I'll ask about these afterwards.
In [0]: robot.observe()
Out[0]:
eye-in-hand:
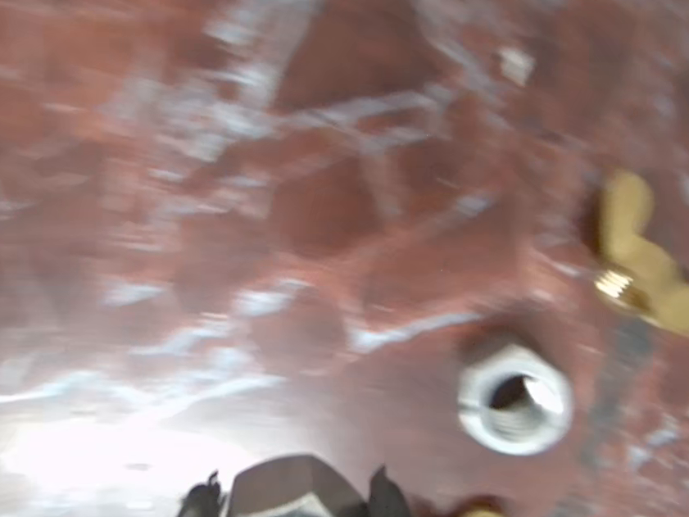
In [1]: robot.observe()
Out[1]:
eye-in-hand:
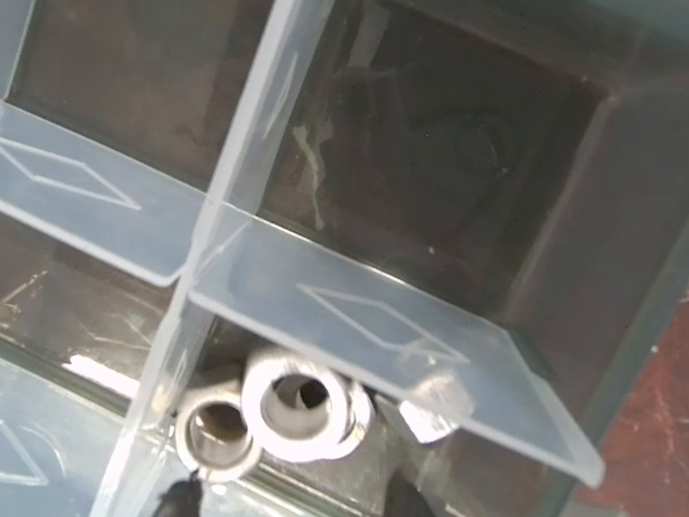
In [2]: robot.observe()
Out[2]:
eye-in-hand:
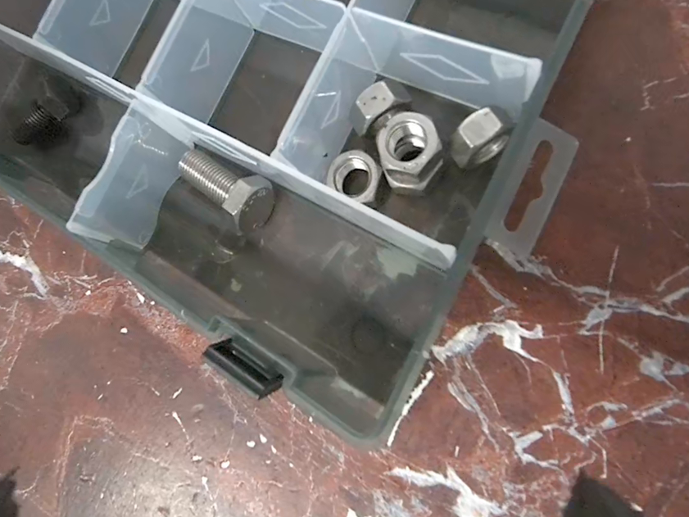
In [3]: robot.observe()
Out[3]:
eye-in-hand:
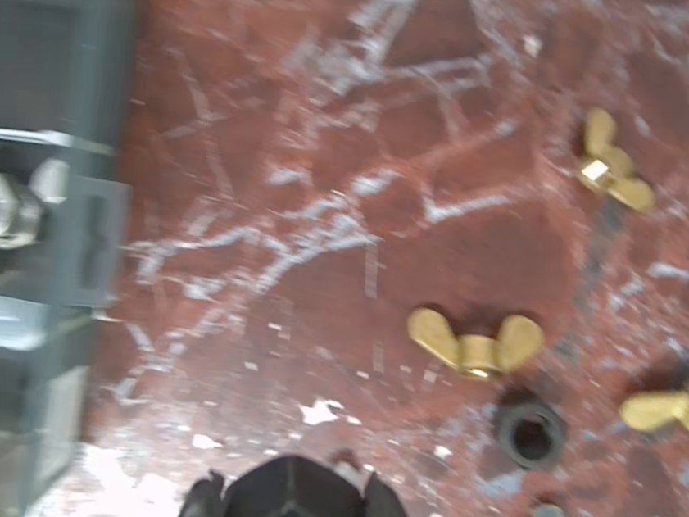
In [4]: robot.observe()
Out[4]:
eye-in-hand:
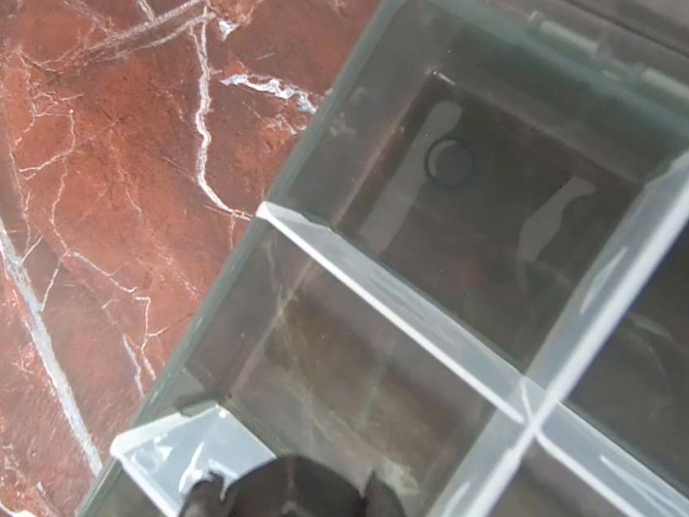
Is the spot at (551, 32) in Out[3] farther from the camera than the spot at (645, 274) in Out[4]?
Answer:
yes
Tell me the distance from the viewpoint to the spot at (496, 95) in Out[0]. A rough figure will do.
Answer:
14 cm
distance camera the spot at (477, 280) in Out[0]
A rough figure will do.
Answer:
15 cm
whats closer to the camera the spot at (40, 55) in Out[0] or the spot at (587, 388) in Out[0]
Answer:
the spot at (40, 55) in Out[0]
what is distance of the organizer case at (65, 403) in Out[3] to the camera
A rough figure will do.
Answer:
21 cm
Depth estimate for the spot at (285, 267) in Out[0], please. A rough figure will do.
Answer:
15 cm
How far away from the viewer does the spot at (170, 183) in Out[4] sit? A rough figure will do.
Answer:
20 cm
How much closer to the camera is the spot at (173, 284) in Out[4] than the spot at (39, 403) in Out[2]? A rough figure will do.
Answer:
8 cm
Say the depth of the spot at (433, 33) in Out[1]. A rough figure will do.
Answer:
13 cm
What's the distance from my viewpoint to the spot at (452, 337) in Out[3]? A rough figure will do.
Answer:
23 cm
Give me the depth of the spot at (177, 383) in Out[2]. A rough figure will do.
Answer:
26 cm
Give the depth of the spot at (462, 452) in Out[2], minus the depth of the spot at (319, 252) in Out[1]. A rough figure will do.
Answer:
9 cm
